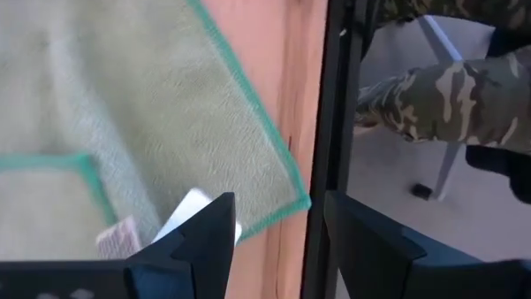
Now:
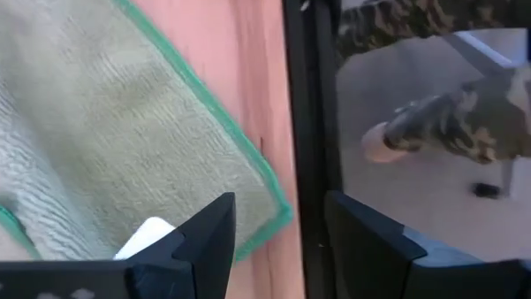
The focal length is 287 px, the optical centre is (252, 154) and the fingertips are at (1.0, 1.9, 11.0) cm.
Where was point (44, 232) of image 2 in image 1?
[115, 190]
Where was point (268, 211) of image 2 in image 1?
[287, 197]
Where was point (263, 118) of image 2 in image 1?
[295, 118]
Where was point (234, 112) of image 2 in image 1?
[272, 112]
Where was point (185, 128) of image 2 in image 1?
[231, 121]
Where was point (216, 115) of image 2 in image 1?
[258, 113]
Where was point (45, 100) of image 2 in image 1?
[116, 79]
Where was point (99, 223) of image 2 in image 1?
[154, 187]
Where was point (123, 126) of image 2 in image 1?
[180, 111]
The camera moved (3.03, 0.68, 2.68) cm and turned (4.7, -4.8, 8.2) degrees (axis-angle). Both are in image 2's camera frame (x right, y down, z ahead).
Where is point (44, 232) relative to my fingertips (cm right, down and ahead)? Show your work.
Match in image 1: (115, 190)
Lens distortion: small
Corrected for the turn = (115, 190) rotated by (-4.7, 4.8, -8.2) degrees = (149, 230)
Shift in x = 149 − 44 = 105 px
Pixels from centre = 149 − 252 = -103 px
Depth = (focal length × move right − pixels from centre × move ahead) ÷ shift = (287 × 3.03 − (-103) × 2.68) ÷ 105 = (869.61 − (-276.04)) ÷ 105 = 1145.65 ÷ 105 = 10.9 cm
Right of the camera = (x − centre x) × depth ÷ focal length = (44 − 252) × 10.9 ÷ 287 = -7.9 cm
Down from the camera = (y − centre y) × depth ÷ focal length = (232 − 154) × 10.9 ÷ 287 = 3.0 cm
Offset = (right, down, depth) − fingertips = (-7.9, 3.0, 10.9) − (1.0, 1.9, 11.0) = (-8.9, 1.1, -0.1) cm
Between the fingers? no
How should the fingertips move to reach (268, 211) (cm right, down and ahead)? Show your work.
Match in image 1: (287, 197)
Lens distortion: small
Corrected for the turn = (287, 197) rotated by (-4.7, 4.8, -8.2) degrees = (320, 215)
Shift in x = 320 − 268 = 52 px
Pixels from centre = 320 − 252 = 68 px
Depth = (focal length × move right − pixels from centre × move ahead) ÷ shift = (287 × 3.03 − 68 × 2.68) ÷ 52 = (869.61 − 182.24) ÷ 52 = 687.37 ÷ 52 = 13.2 cm
Right of the camera = (x − centre x) × depth ÷ focal length = (268 − 252) × 13.2 ÷ 287 = 0.7 cm
Down from the camera = (y − centre y) × depth ÷ focal length = (211 − 154) × 13.2 ÷ 287 = 2.6 cm
Offset = (right, down, depth) − fingertips = (0.7, 2.6, 13.2) − (1.0, 1.9, 11.0) = (-0.3, 0.7, 2.2) cm
Between the fingers? no
